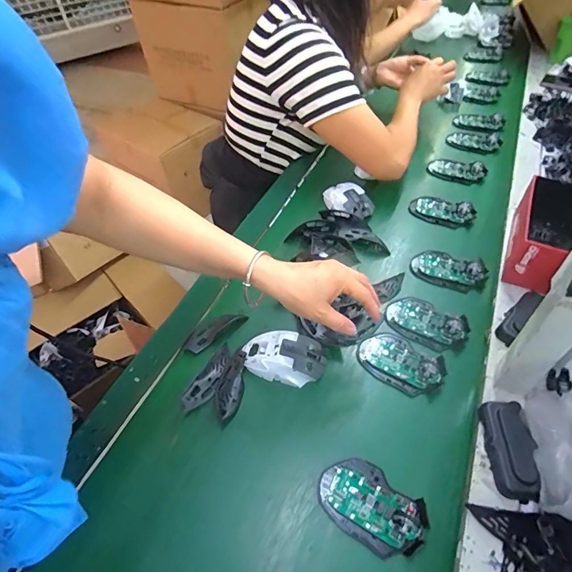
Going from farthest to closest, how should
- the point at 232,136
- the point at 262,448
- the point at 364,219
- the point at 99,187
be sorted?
the point at 232,136
the point at 364,219
the point at 262,448
the point at 99,187

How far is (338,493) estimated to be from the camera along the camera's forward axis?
1.395 ft

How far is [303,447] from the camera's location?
0.486 metres

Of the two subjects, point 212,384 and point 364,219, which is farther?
point 364,219

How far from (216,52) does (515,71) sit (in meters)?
1.172

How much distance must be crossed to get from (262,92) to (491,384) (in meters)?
0.646

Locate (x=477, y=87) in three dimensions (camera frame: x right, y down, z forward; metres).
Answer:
(0.521, -0.540, 1.055)

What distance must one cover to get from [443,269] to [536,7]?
1.064 meters

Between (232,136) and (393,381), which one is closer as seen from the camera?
(393,381)

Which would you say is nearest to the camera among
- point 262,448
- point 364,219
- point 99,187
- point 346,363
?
point 99,187

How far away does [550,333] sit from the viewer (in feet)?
1.315

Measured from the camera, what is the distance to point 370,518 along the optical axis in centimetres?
40.9

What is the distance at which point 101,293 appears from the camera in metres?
1.381

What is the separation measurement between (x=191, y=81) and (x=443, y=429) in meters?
1.842

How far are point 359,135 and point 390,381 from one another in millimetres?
455

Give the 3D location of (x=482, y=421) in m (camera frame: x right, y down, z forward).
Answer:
(0.241, 0.167, 0.476)

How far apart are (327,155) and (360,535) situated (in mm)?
753

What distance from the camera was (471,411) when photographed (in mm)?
490

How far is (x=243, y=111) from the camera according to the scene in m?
0.823

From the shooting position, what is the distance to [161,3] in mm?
1583

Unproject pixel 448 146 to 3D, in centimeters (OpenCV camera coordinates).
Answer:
(37.3, -32.0, 88.7)

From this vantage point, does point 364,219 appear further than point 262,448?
Yes

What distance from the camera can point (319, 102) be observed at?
2.338 feet
